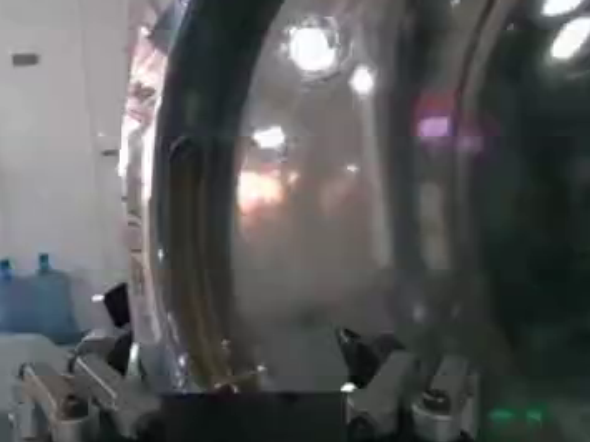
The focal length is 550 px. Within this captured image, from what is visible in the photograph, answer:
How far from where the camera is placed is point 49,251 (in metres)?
3.168

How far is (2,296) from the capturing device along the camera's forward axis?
264.0 centimetres

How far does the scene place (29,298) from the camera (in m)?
2.780

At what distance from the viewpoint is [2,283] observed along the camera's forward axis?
2.670m

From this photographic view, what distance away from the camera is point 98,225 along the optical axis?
3.300 metres

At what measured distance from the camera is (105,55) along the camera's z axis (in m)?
3.344

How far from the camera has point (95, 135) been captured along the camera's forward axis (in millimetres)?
3307

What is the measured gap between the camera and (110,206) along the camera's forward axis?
3.334 metres
